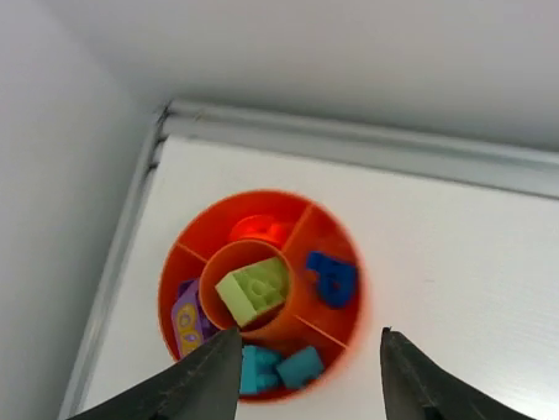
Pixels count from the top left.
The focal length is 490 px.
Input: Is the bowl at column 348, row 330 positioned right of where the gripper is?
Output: Yes
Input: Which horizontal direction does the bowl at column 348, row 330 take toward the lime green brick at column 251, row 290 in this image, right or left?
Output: Left
